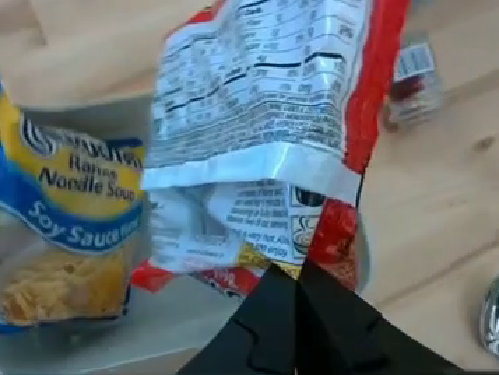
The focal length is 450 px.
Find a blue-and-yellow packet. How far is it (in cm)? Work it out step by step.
Pixel: (35, 210)
Opposite edges: (10, 332), (62, 127)
Span in pixels = √((62 - 10)² + (332 - 127)²) = 211 px
Real span ≈ 9.9 cm
Distance = focal length × real span / span in pixels = 450 × 9.9 / 211 = 21.1 cm
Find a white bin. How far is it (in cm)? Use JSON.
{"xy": [62, 350], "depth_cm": 26.6}
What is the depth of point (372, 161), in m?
0.326
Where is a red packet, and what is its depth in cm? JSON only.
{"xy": [271, 98], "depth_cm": 10.2}
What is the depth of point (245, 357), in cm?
6.2
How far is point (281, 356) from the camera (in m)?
0.063
